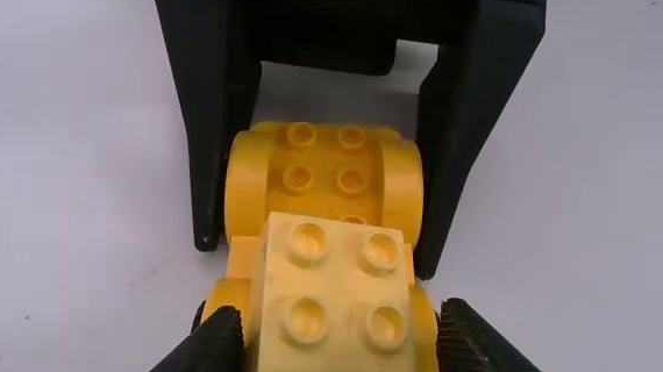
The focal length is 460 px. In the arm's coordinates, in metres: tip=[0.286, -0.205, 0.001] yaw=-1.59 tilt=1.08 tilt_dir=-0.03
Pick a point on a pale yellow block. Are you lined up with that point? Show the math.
Pale yellow block: at (327, 370)
Going straight down, the gripper lands at: (341, 328)
Error right in the picture ≈ -0.003 m
Error up in the picture ≈ -0.009 m
Picture right, in the arm's axes = (cos(yaw), sin(yaw)) = (cos(-1.59), sin(-1.59)) = (-0.019, -1.000)
Picture up, in the arm's axes = (-sin(yaw), cos(yaw)) = (1.000, -0.019)
Move = error right · picture right + error up · picture up = -0.003 · (-0.019, -1.000) + (-0.009) · (1.000, -0.019) = (-0.009, 0.003) m
Goal = tip + move = (0.286, -0.205) + (-0.009, 0.003) = (0.277, -0.202) m
Length of the move = √((-0.009)² + 0.003²) = 0.009 m
Lined up (within 0.02 m)? 0.009 < 0.02, so yes
